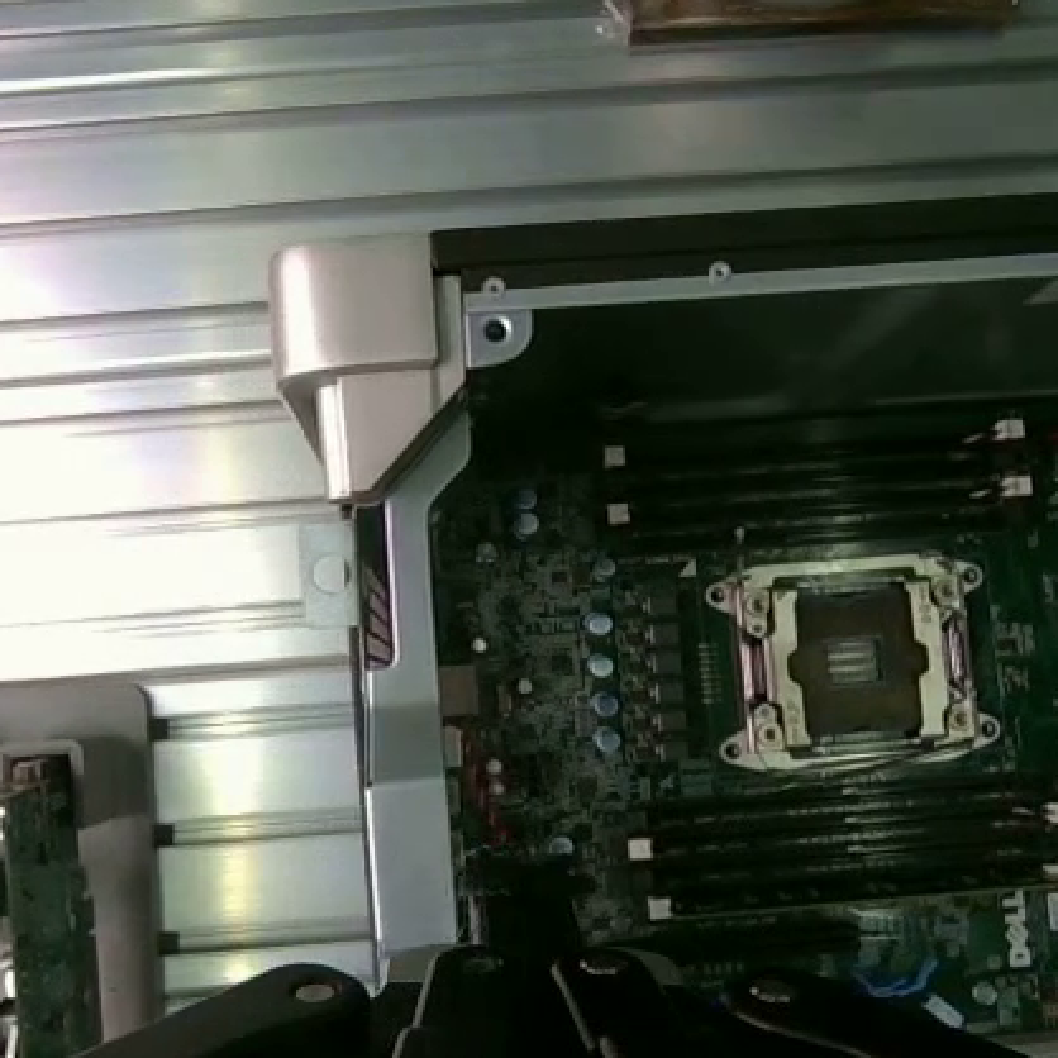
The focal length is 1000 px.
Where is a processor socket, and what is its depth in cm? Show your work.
Location: (851, 644)
Edge pixels: (741, 671), (970, 653)
Apparent span = √((970 - 741)² + (671 - 653)²) = 230 px
Physical span ≈ 8.4 cm
Distance from the camera = focal length × physical span / apparent span = 1000 × 8.4 / 230 = 36.5 cm
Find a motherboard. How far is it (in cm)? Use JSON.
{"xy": [879, 717], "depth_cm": 35.6}
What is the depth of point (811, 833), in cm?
35.3
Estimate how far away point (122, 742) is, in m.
0.371
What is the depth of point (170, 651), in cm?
37.8
